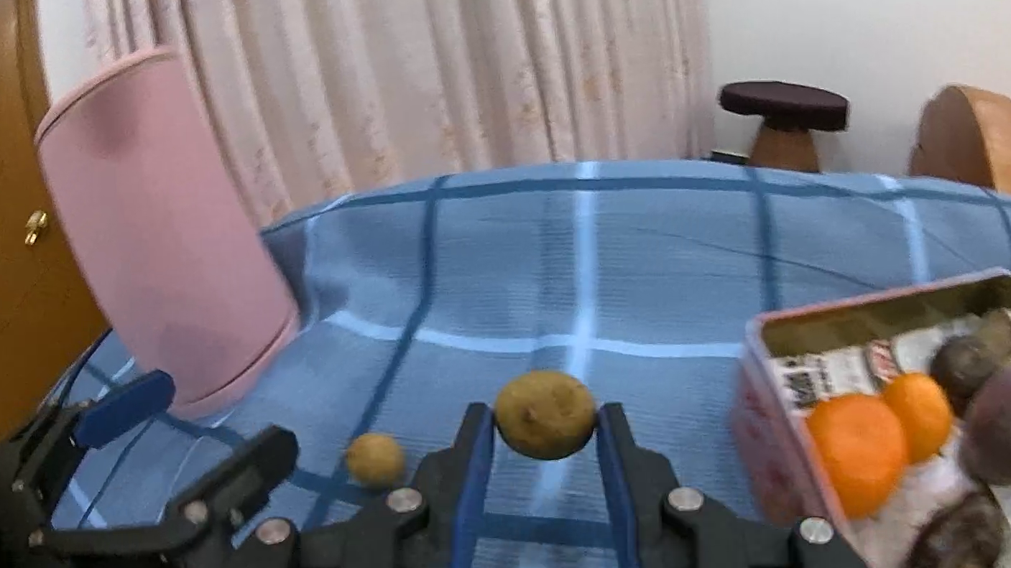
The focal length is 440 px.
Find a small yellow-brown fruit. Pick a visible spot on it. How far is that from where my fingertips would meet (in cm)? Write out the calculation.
Where the fingertips would meet: pixel (544, 428), depth: about 12.9 cm
Small yellow-brown fruit: pixel (545, 416), depth: about 11.5 cm
Ahead = object depth - fingertip depth = 11.5 - 12.9 = -1.4 cm
Right of the fingertips: about 0.0 cm
Down from the fingertips: about -0.7 cm
Total distance = sqrt(ahead^2 + right^2 + down^2) = sqrt((-1.4)^2 + 0.0^2 + (-0.7)^2) = 1.6 cm
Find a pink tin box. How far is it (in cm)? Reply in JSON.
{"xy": [759, 426], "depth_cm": 14.3}
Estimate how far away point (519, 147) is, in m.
1.303
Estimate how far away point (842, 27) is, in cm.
148.6
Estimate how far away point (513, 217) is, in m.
0.270
